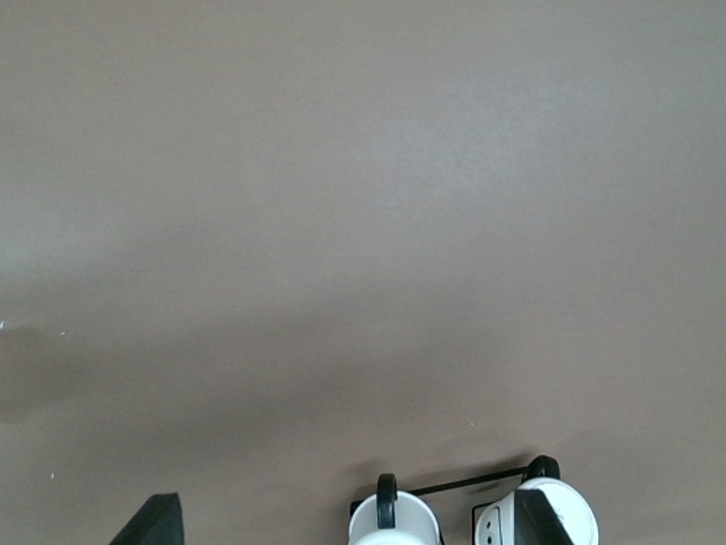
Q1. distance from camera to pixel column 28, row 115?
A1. about 623 millimetres

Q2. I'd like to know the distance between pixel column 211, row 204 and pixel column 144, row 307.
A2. about 139 millimetres

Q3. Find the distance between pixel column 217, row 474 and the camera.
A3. about 650 millimetres

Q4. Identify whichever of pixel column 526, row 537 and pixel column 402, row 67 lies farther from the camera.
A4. pixel column 402, row 67

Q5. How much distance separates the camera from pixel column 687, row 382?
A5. about 602 millimetres

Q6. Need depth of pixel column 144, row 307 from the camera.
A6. about 636 millimetres

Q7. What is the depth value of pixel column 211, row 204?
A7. about 619 millimetres

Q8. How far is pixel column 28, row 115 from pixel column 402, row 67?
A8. about 405 millimetres

